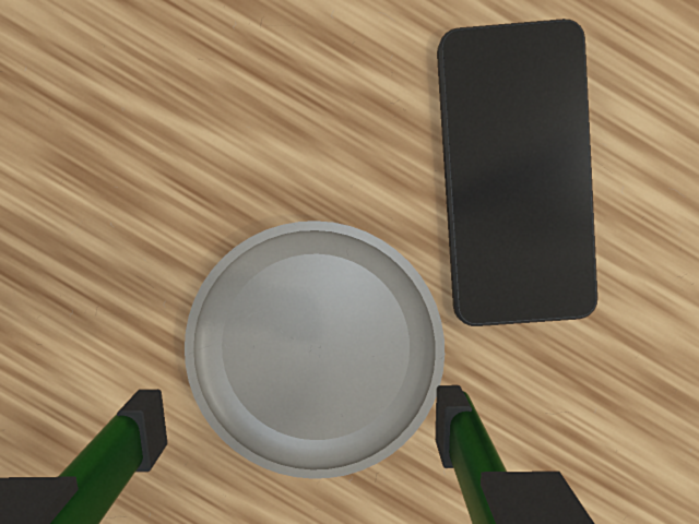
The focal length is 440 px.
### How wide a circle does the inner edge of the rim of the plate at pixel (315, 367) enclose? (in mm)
approximately 127 mm

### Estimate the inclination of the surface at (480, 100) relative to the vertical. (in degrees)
approximately 90 degrees

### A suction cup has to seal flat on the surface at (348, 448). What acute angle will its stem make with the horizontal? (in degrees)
approximately 68 degrees

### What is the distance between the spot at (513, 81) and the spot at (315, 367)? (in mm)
approximately 182 mm

